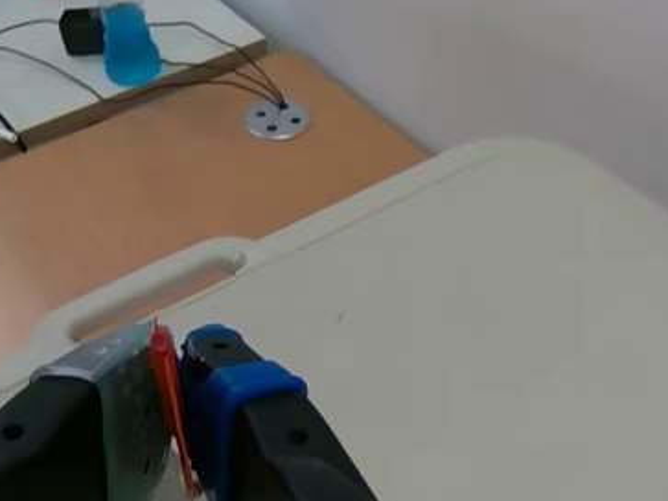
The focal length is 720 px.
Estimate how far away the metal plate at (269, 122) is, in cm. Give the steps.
Actual span: about 7.3 cm
Edges: (247, 121), (310, 121)
Span in pixels = 310 - 247 = 63 px
Depth = focal length * actual span / span in pixels = 720 * 7.3 / 63 = 83.4 cm
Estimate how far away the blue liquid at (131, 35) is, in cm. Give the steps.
Actual span: about 9.1 cm
Edges: (131, 4), (131, 85)
Span in pixels = 85 - 4 = 81 px
Depth = focal length * actual span / span in pixels = 720 * 9.1 / 81 = 80.9 cm
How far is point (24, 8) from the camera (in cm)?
100.2
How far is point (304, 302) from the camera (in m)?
0.379
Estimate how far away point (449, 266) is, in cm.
39.1
